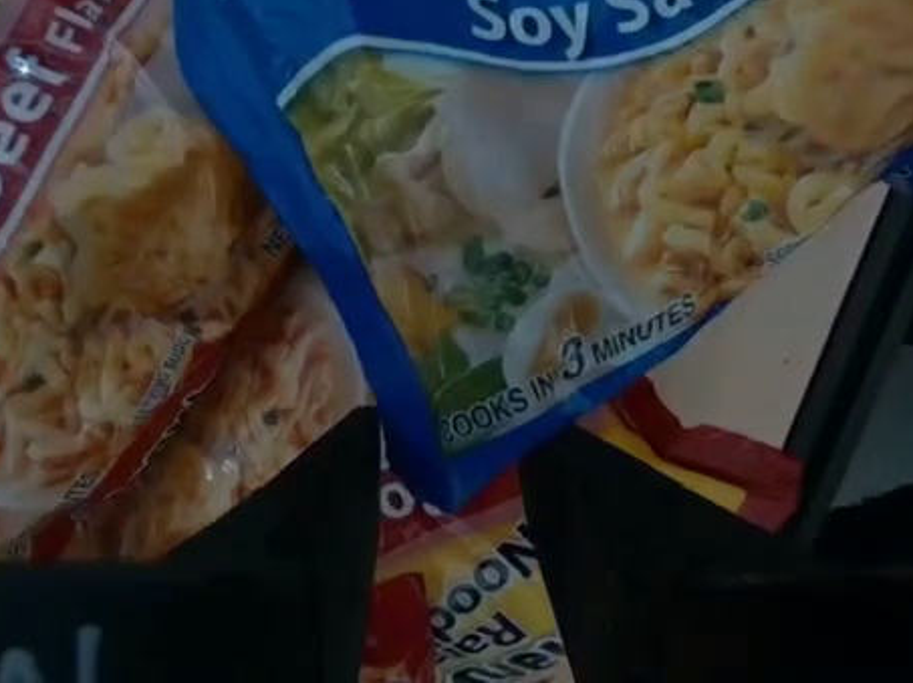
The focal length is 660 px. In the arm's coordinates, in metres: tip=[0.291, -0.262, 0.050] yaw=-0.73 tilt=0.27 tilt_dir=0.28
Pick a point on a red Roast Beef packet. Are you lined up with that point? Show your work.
Red Roast Beef packet: at (51, 260)
Where the gripper would land: (458, 440)
Gap right in the image ≈ -0.067 m
Gap up in the image ≈ 0.030 m
Image right, in the arm's axes = (cos(yaw), sin(yaw)) = (cos(-0.73), sin(-0.73)) = (0.745, -0.667)
Image up, in the arm's axes = (-sin(yaw), cos(yaw)) = (0.667, 0.745)
Move = gap right · image right + gap up · image up = -0.067 · (0.745, -0.667) + 0.030 · (0.667, 0.745) = (-0.030, 0.067) m
Target = tip + move = (0.291, -0.262) + (-0.030, 0.067) = (0.261, -0.195) m
Length of the move = √((-0.030)² + 0.067²) = 0.073 m
Lined up (within 0.02 m)? 0.073 ≥ 0.02, so no
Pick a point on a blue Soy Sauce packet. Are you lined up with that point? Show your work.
Blue Soy Sauce packet: at (595, 140)
Where the gripper would land: (458, 440)
Gap right in the image ≈ 0.017 m
Gap up in the image ≈ 0.046 m
Image right, in the arm's axes = (cos(yaw), sin(yaw)) = (cos(-0.73), sin(-0.73)) = (0.745, -0.667)
Image up, in the arm's axes = (-sin(yaw), cos(yaw)) = (0.667, 0.745)
Move = gap right · image right + gap up · image up = 0.017 · (0.745, -0.667) + 0.046 · (0.667, 0.745) = (0.043, 0.023) m
Target = tip + move = (0.291, -0.262) + (0.043, 0.023) = (0.334, -0.239) m
Length of the move = √(0.043² + 0.023²) = 0.049 m
Lined up (within 0.02 m)? 0.049 ≥ 0.02, so no
